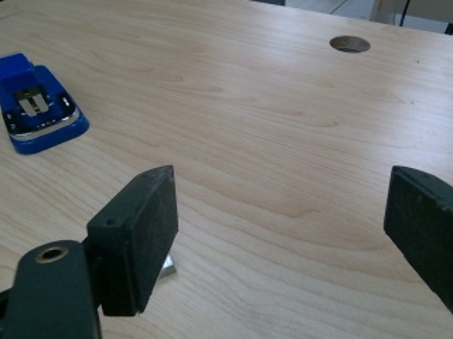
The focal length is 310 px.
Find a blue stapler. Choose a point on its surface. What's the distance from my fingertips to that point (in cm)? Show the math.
Where the fingertips would meet: at (281, 187), depth ≈ 11.2 cm
Blue stapler: at (46, 122), depth ≈ 24.8 cm
Ahead = object depth - fingertip depth = 24.8 - 11.2 = 13.6 cm
Right of the fingertips ≈ -18.0 cm
Down from the fingertips ≈ -4.5 cm
Total distance = sqrt(ahead^2 + right^2 + down^2) = sqrt(13.6^2 + (-18.0)^2 + (-4.5)^2) = 23.0 cm
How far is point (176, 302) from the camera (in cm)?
16.3
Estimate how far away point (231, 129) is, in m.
0.265
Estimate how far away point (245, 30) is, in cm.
40.9
